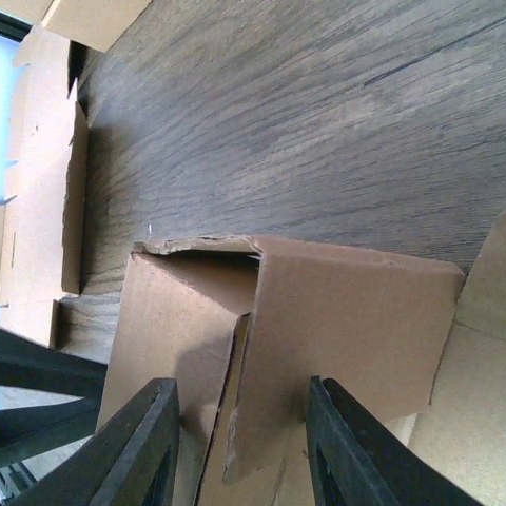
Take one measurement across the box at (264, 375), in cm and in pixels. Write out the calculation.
True size: about 10.0 cm
Edge pixels: (111, 352), (428, 401)
Apparent size = sqrt((428 - 111)^2 + (401 - 352)^2) = 321 px
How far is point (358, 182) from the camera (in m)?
0.170
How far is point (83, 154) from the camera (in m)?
0.419
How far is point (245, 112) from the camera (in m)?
0.234
